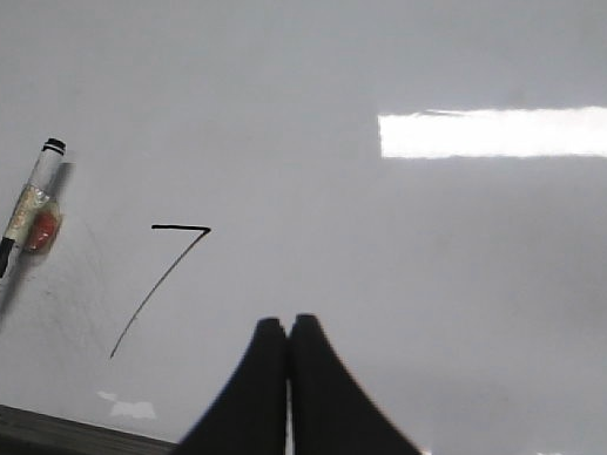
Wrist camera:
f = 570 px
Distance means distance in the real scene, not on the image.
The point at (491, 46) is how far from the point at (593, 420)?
232 millimeters.
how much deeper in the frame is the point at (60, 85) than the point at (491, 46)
109 millimeters.
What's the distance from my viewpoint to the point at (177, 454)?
70 millimeters.
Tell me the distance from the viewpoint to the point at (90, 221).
425 millimeters.
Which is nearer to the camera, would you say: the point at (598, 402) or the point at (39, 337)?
The point at (598, 402).
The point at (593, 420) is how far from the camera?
292 millimeters.
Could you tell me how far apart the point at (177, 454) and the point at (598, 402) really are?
281 millimeters.
